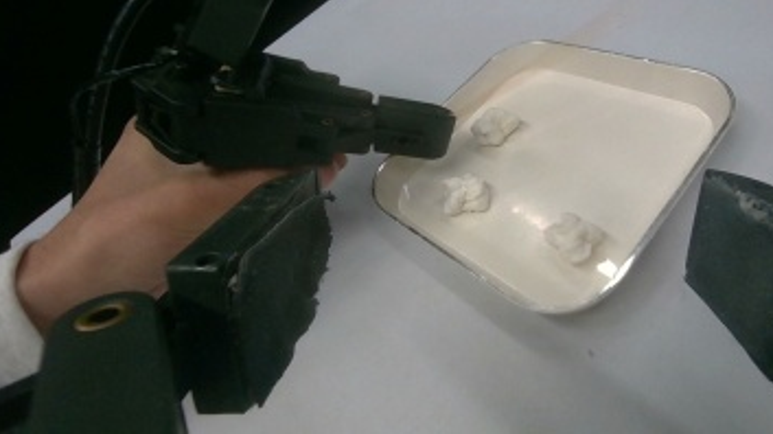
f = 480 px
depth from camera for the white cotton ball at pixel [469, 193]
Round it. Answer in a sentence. From where the picture was taken, the white cotton ball at pixel [469, 193] is about 25 centimetres away.
